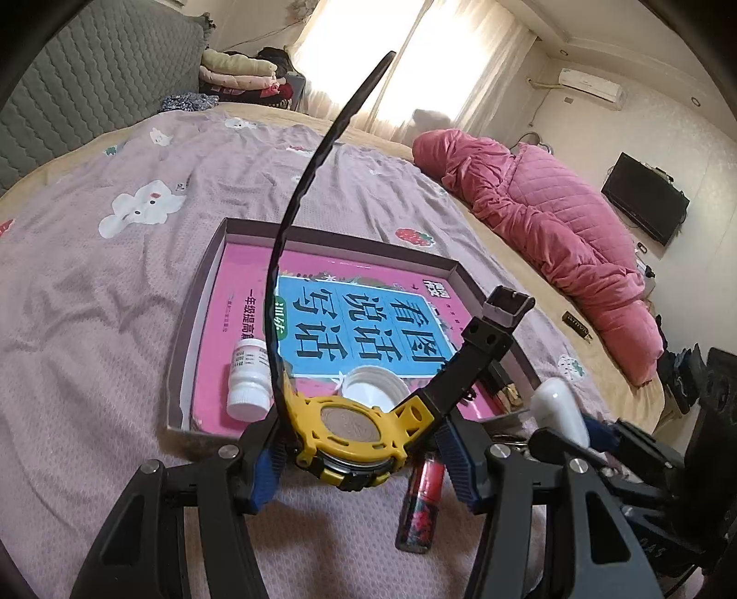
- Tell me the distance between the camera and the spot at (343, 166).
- Roughly 60.3 centimeters.
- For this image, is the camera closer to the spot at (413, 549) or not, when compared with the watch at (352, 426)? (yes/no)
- No.
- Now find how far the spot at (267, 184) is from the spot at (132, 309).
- Roughly 32.4 centimeters.
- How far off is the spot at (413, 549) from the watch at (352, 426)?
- Roughly 11.6 centimeters.
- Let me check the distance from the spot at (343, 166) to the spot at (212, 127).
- Roughly 39.4 centimeters.
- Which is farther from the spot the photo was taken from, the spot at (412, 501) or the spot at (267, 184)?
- The spot at (267, 184).
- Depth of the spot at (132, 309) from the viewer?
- Roughly 17.0 centimeters.
